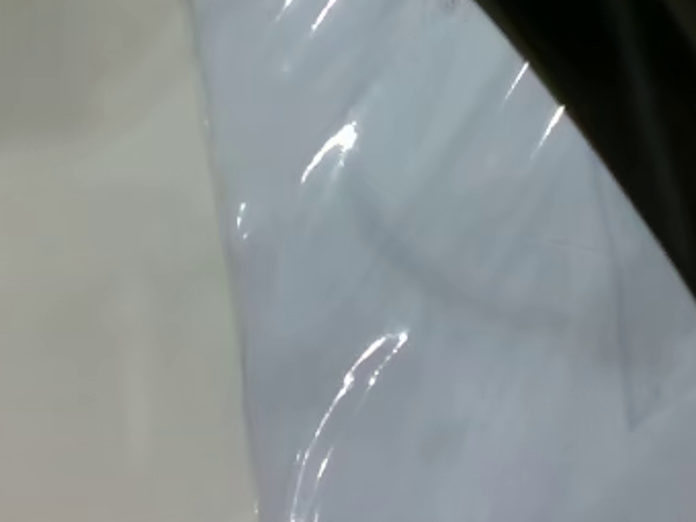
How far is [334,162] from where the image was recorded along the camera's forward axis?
14.08 inches

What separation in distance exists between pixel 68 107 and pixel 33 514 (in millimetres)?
129

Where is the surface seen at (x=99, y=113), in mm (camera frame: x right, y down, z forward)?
(-79, -47, 396)

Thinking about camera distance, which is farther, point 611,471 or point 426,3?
point 426,3

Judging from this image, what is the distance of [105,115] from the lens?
395 mm

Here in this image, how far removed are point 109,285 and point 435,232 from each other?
0.104 meters

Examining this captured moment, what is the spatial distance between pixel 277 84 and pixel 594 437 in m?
0.142

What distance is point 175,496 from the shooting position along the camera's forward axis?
1.139 ft

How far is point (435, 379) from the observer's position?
32.7cm

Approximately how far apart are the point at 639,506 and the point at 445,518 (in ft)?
0.159

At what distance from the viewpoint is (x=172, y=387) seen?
0.357 m

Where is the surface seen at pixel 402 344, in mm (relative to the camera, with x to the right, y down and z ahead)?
(15, 22, 334)

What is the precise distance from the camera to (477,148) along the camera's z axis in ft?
1.118

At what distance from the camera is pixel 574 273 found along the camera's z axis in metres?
0.320

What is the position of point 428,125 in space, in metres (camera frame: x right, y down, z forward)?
(0.023, -0.038, 0.349)

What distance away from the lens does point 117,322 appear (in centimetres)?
37.1

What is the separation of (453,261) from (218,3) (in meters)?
0.121

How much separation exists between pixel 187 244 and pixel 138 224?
0.77 inches

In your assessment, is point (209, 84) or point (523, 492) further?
point (209, 84)

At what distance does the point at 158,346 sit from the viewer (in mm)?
363
